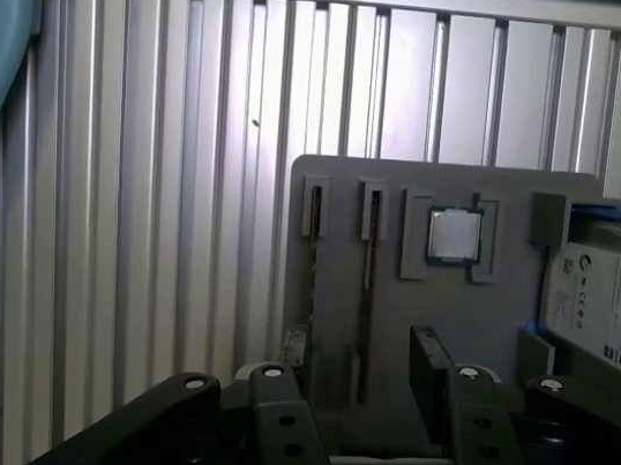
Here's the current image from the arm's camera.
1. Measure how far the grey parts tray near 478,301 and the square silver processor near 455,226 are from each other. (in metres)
Estimated: 0.057 m.
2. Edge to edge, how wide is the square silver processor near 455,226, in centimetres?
Looks like 3.2 cm.
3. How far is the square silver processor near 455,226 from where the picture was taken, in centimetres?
About 28.9 cm from the camera.
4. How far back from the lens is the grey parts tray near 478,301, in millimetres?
Approximately 305 mm.
